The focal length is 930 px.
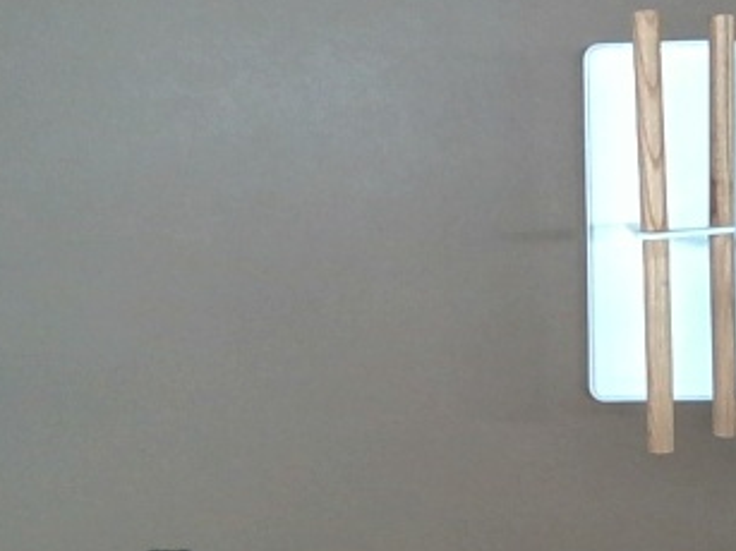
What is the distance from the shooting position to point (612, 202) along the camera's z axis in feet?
1.974

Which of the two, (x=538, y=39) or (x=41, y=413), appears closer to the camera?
(x=538, y=39)

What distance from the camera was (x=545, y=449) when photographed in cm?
64.1

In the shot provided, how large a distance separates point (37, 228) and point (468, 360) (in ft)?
1.065

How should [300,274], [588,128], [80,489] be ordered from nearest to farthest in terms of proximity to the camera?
[588,128]
[300,274]
[80,489]

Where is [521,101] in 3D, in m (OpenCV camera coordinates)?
(0.105, -0.118, 0.622)

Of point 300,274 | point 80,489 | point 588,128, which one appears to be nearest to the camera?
point 588,128

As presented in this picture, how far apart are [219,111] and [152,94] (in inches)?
1.96

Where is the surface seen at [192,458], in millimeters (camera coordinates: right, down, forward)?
(-123, 132, 703)

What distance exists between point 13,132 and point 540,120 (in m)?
0.377

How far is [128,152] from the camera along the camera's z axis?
0.691 metres

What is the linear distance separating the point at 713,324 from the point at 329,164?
0.287 m

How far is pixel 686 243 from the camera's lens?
524 millimetres

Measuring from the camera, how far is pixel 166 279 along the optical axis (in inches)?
27.33

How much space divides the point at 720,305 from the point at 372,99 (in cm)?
27.7

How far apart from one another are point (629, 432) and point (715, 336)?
14.0cm

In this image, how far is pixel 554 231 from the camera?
2.050 feet

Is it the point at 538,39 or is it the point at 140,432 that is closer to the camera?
the point at 538,39

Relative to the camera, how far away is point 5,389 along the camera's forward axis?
2.401ft

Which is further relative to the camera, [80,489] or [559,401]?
[80,489]

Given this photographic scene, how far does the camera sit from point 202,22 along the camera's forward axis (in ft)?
2.196

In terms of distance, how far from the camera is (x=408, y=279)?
0.653 m

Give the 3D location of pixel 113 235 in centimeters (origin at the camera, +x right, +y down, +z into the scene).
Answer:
(-17.7, -2.9, 70.0)
